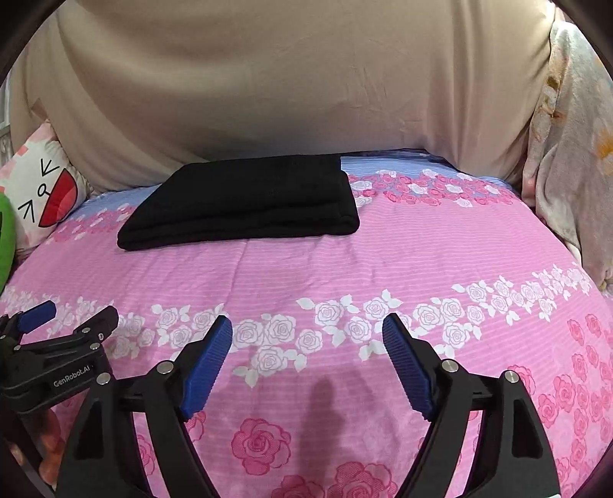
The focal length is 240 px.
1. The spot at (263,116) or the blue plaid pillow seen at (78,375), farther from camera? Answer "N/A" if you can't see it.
N/A
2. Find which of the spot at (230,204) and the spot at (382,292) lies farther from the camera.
The spot at (230,204)
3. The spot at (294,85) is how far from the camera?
31.1 centimeters
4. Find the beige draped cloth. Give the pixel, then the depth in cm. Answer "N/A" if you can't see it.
(299,77), 30.0 centimeters
